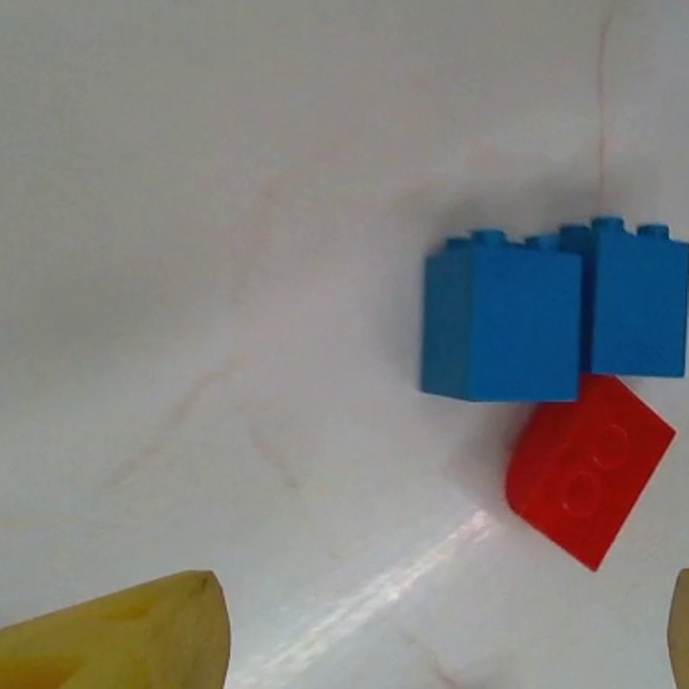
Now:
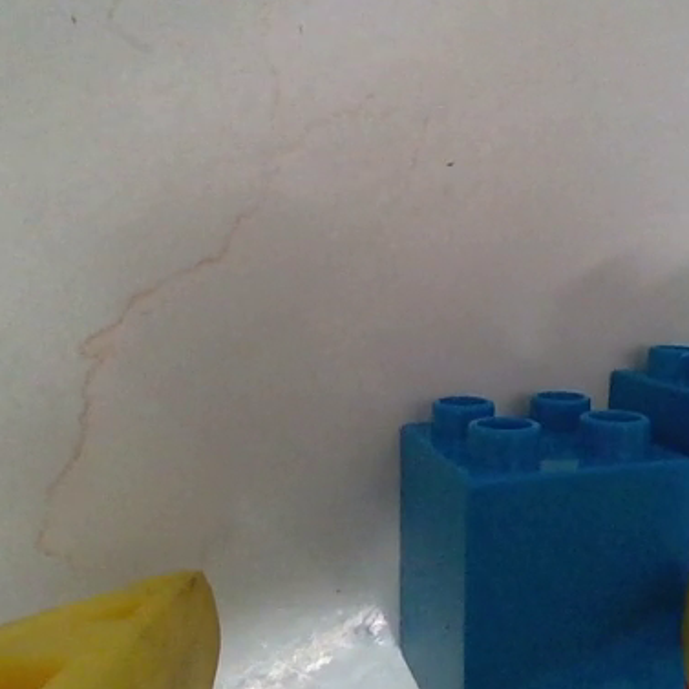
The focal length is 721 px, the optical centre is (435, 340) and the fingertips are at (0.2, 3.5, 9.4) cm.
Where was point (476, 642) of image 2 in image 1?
[474, 332]
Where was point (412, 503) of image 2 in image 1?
[432, 298]
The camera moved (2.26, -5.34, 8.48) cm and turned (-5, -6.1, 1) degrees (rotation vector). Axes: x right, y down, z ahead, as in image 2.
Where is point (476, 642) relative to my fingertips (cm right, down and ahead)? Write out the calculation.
Same point in image 1: (474, 332)
Lens distortion: small
Without the rotation = (474, 332) rotated by (5, 6.1, -1) degrees = (551, 267)
Shift in y = 267 − 642 = -375 px
Pixels from centre = 267 − 340 = -73 px
Depth = (focal length × move down − pixels from centre × move ahead) ÷ shift = (721 × (-5.34) − (-73) × 8.48) ÷ (-375) = (-3850.14 − (-619.04)) ÷ (-375) = -3231.1 ÷ (-375) = 8.6 cm
Right of the camera = (x − centre x) × depth ÷ focal length = (476 − 435) × 8.6 ÷ 721 = 0.5 cm
Down from the camera = (y − centre y) × depth ÷ focal length = (642 − 340) × 8.6 ÷ 721 = 3.6 cm
Offset = (right, down, depth) − fingertips = (0.5, 3.6, 8.6) − (0.2, 3.5, 9.4) = (0.3, 0.1, -0.8) cm
Would closing now pinch that exact spot? yes
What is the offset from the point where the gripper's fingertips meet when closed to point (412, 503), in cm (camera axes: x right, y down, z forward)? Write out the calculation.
Same point in image 1: (432, 298)
Lens distortion: small
Without the rotation = (432, 298) rotated by (5, 6.1, -1) degrees = (508, 233)
Shift in y = 233 − 503 = -270 px
Pixels from centre = 233 − 340 = -107 px
Depth = (focal length × move down − pixels from centre × move ahead) ÷ shift = (721 × (-5.34) − (-107) × 8.48) ÷ (-270) = (-3850.14 − (-907.36)) ÷ (-270) = -2942.78 ÷ (-270) = 10.9 cm
Right of the camera = (x − centre x) × depth ÷ focal length = (412 − 435) × 10.9 ÷ 721 = -0.3 cm
Down from the camera = (y − centre y) × depth ÷ focal length = (503 − 340) × 10.9 ÷ 721 = 2.5 cm
Offset = (right, down, depth) − fingertips = (-0.3, 2.5, 10.9) − (0.2, 3.5, 9.4) = (-0.5, -1.0, 1.5) cm
Would closing now pinch that exact spot? no
